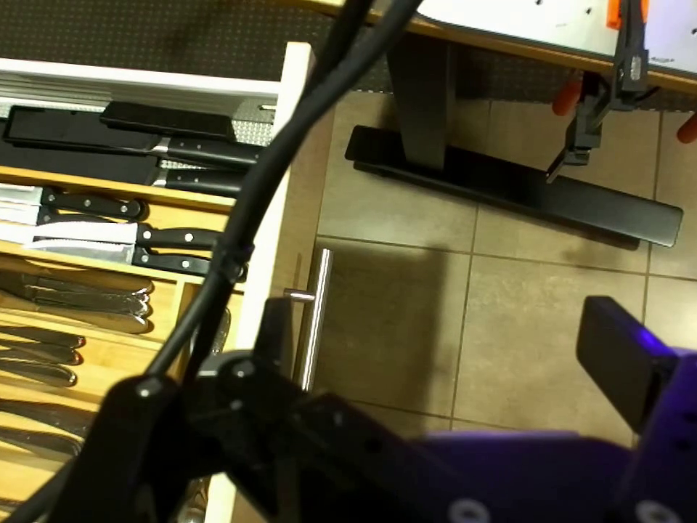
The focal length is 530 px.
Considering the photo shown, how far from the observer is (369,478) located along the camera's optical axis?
0.255 ft

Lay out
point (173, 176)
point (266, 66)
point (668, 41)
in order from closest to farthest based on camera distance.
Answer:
point (668, 41), point (173, 176), point (266, 66)

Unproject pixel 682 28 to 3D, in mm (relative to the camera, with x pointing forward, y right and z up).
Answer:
(412, 255, 178)

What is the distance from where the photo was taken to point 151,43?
1.320 m

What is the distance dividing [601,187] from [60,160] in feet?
3.085

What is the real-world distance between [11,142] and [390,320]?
80.1 cm

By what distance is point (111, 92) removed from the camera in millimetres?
501

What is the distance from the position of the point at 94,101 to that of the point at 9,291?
7.88 inches

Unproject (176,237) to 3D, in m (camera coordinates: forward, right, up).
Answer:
(0.481, -0.156, 0.021)

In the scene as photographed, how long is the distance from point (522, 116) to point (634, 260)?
38.2 centimetres

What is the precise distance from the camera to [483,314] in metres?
1.130

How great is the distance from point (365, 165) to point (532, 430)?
0.649 meters

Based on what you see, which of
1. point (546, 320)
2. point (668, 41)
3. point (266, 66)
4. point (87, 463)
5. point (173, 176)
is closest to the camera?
point (87, 463)

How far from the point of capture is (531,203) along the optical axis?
3.479ft

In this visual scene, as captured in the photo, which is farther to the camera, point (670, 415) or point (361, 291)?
point (361, 291)

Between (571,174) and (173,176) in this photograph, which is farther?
(571,174)

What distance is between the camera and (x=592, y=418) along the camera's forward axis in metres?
1.073

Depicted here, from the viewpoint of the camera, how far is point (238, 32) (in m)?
1.287

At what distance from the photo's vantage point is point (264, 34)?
4.184 feet

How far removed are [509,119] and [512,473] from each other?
1182 millimetres

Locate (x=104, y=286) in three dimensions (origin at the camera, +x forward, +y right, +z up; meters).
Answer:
(0.488, -0.225, -0.023)

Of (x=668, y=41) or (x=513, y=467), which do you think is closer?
(x=513, y=467)

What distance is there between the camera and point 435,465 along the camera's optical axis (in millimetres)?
78
